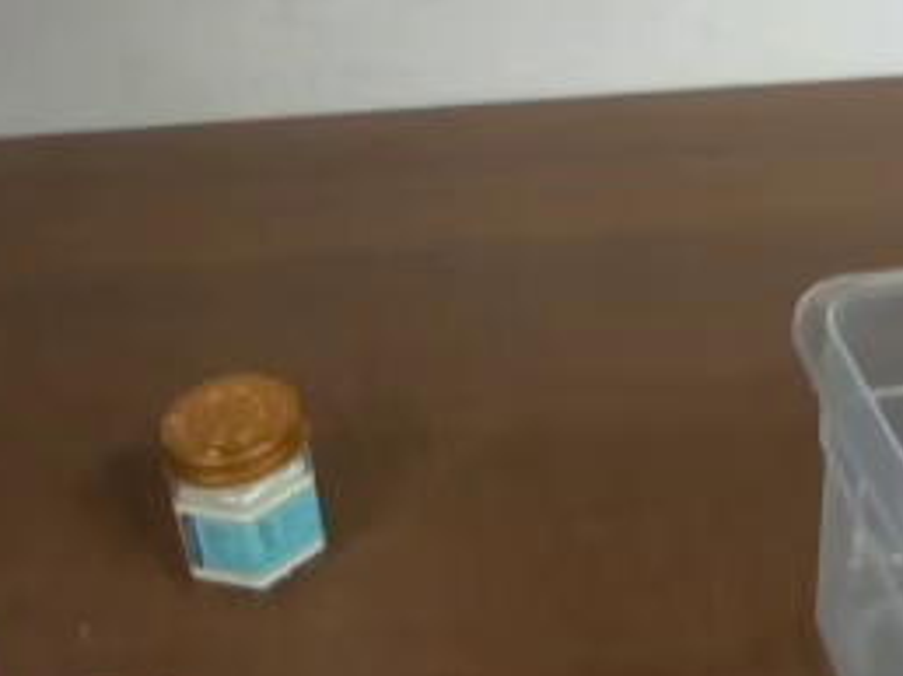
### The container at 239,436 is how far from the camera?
0.307 m

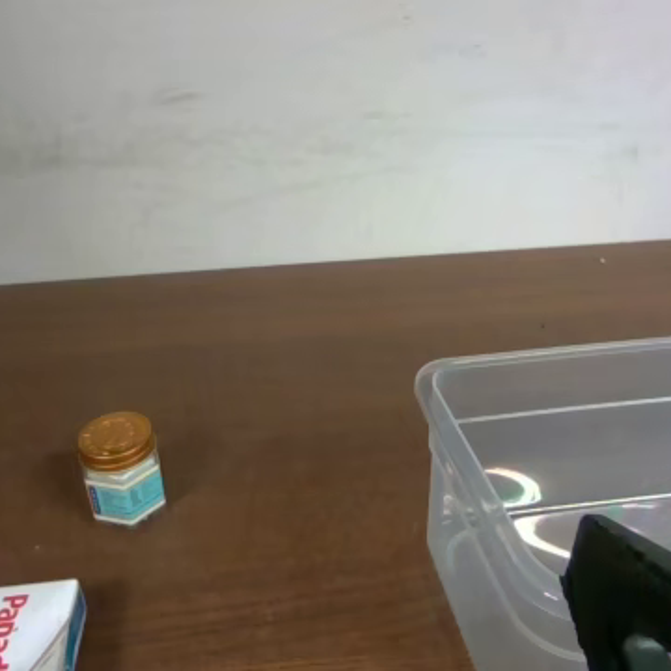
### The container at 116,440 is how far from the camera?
0.308 m

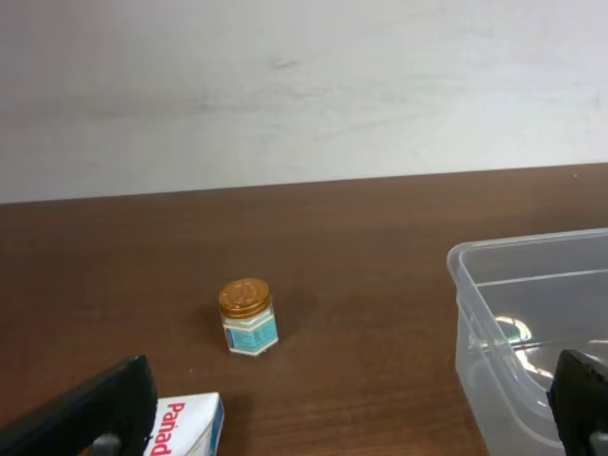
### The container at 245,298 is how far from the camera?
0.308 m

